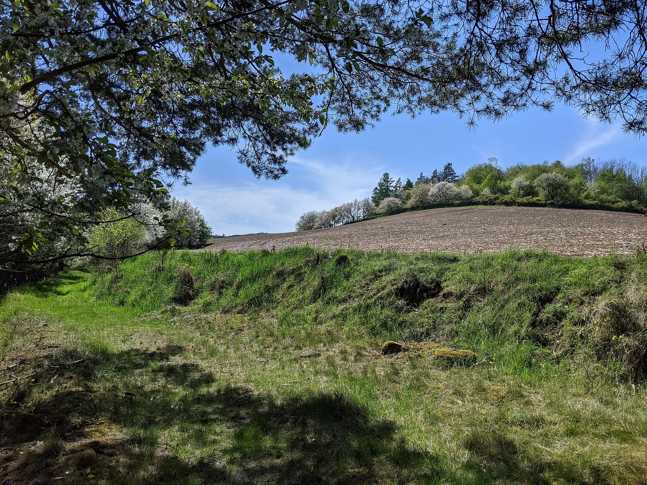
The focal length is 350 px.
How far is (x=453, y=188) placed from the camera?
41406 mm

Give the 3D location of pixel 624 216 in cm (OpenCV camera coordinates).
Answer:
(1621, -141, 1875)

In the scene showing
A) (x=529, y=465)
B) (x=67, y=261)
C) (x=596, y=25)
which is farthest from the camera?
(x=67, y=261)

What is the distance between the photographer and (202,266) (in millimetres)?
12227

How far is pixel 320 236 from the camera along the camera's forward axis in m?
19.7

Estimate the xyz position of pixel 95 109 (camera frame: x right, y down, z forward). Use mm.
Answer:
(-4052, -2364, 6172)

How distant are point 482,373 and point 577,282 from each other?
2.48 meters

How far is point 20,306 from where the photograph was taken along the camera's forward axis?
32.7ft

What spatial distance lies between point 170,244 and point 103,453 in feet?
6.54

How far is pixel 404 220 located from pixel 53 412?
919 inches

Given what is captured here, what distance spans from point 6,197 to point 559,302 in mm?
7316

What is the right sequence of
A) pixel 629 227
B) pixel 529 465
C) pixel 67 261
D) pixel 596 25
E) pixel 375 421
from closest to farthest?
1. pixel 529 465
2. pixel 375 421
3. pixel 596 25
4. pixel 629 227
5. pixel 67 261

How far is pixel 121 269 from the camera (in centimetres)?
1446

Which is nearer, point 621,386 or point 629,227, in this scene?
point 621,386

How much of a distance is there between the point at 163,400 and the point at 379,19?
232 inches

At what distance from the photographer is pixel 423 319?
650cm

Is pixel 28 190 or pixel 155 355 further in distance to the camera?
pixel 155 355

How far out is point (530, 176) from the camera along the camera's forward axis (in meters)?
40.1

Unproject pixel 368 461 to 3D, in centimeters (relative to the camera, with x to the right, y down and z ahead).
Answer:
(39, 190, 301)

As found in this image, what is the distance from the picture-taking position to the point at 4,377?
462cm

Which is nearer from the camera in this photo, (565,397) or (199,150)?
(565,397)

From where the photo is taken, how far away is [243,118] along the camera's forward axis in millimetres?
6617

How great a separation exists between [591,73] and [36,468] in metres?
7.63
